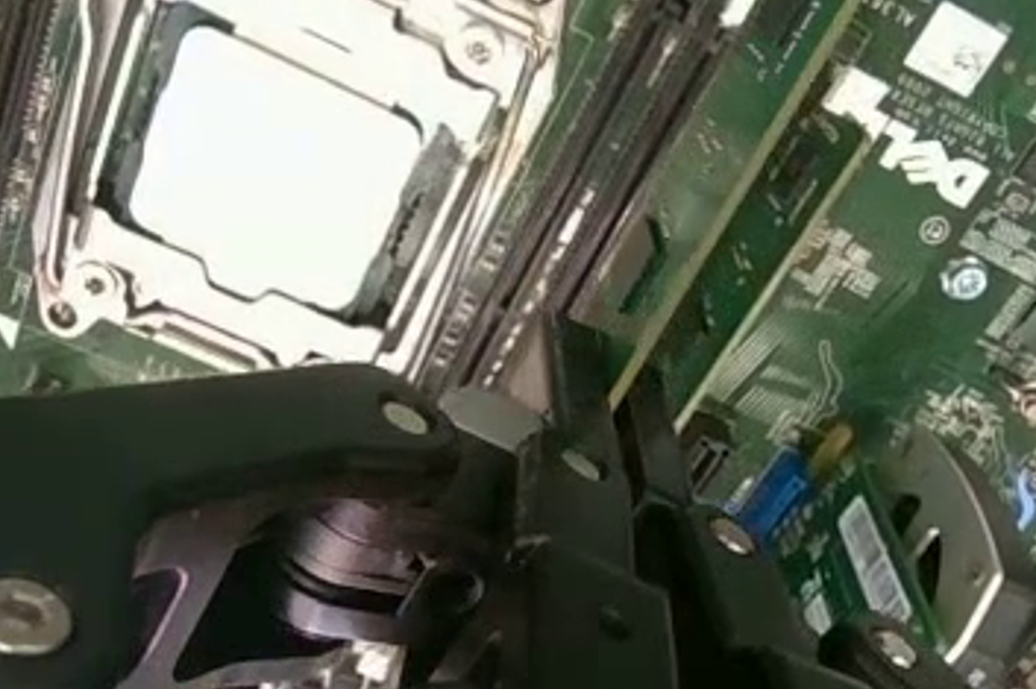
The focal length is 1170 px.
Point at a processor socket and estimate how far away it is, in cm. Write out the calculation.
Location: (300, 121)
Edge pixels: (81, 34), (494, 217)
Size in the image = √((494 - 81)² + (217 - 34)²) = 452 px
True size ≈ 7.6 cm
Depth = focal length · true size / size in the image = 1170 · 7.6 / 452 = 19.7 cm
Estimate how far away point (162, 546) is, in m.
0.09
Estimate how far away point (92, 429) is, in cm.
9.3
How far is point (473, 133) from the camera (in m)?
0.20
